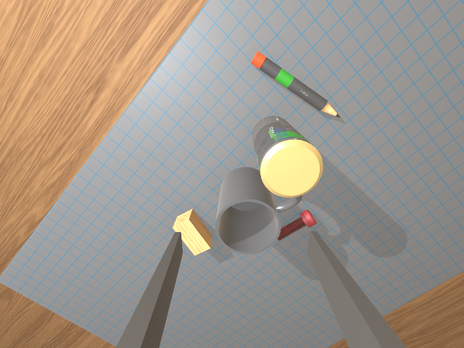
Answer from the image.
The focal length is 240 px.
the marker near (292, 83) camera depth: 28 cm
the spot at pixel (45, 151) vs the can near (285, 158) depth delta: 107 cm
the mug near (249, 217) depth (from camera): 35 cm
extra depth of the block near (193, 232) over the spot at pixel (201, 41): 7 cm
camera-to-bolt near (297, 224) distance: 35 cm
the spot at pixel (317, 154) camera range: 19 cm
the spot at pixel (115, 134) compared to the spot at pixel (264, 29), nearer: the spot at pixel (264, 29)
